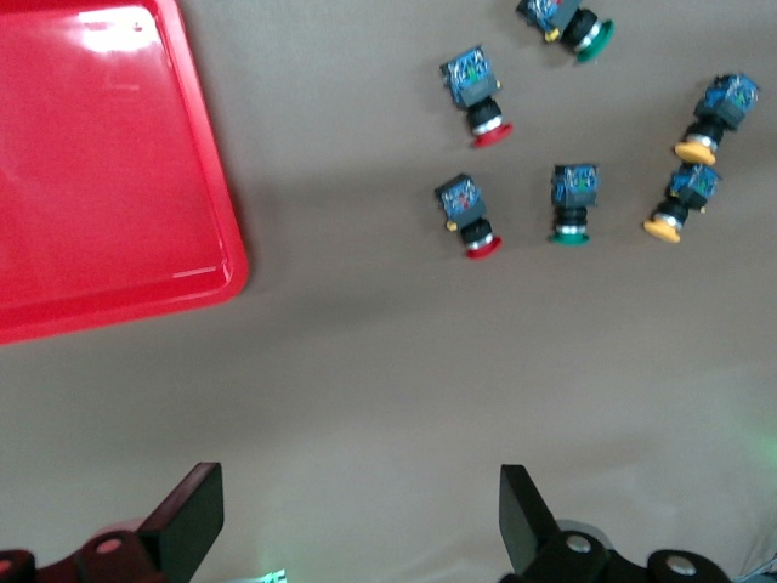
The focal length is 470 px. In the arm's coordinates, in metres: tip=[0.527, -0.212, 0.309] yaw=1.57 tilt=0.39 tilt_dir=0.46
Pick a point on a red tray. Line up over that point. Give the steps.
Red tray: at (109, 182)
Going straight down, the gripper lands at: (319, 226)
Offset right in the picture ≈ -0.171 m
Offset up in the picture ≈ 0.051 m
Picture right, in the arm's axes = (cos(yaw), sin(yaw)) = (cos(1.57), sin(1.57)) = (0.001, 1.000)
Picture up, in the arm's axes = (-sin(yaw), cos(yaw)) = (-1.000, 0.001)
Move = offset right * picture right + offset up * picture up = -0.171 * (0.001, 1.000) + 0.051 * (-1.000, 0.001) = (-0.051, -0.171) m
Goal = tip + move = (0.527, -0.212) + (-0.051, -0.171) = (0.476, -0.383) m
Distance to move = sqrt((-0.051)^2 + (-0.171)^2) = 0.178 m
Lined up before moving (within 0.02 m)? 0.178 >= 0.02, so no
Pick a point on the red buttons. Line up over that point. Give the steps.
Red buttons: at (465, 219)
Going straight down, the gripper lands at: (319, 226)
Offset right in the picture ≈ 0.135 m
Offset up in the picture ≈ 0.004 m
Picture right, in the arm's axes = (cos(yaw), sin(yaw)) = (cos(1.57), sin(1.57)) = (0.001, 1.000)
Picture up, in the arm's axes = (-sin(yaw), cos(yaw)) = (-1.000, 0.001)
Move = offset right * picture right + offset up * picture up = 0.135 * (0.001, 1.000) + 0.004 * (-1.000, 0.001) = (-0.004, 0.135) m
Goal = tip + move = (0.527, -0.212) + (-0.004, 0.135) = (0.523, -0.077) m
Distance to move = sqrt((-0.004)^2 + 0.135^2) = 0.135 m
Lined up before moving (within 0.02 m)? 0.135 >= 0.02, so no
